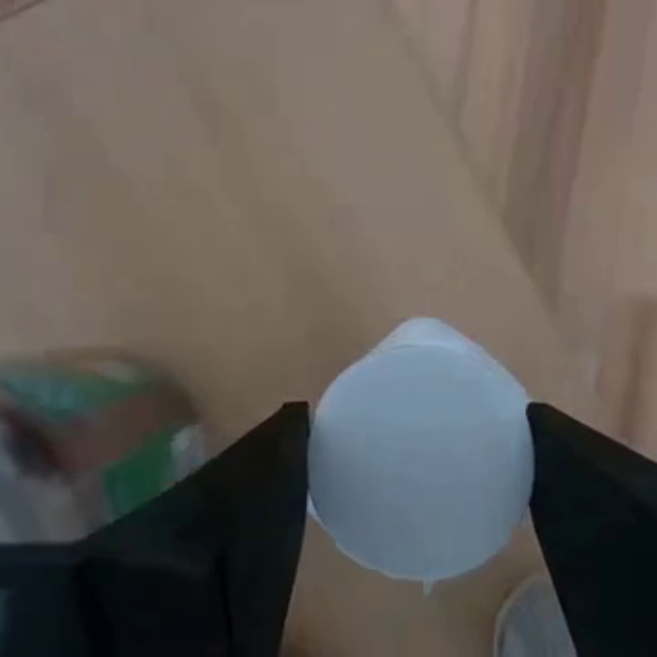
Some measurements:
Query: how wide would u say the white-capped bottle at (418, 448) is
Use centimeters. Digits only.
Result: 4.1
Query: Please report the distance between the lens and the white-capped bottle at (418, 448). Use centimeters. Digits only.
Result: 9.8
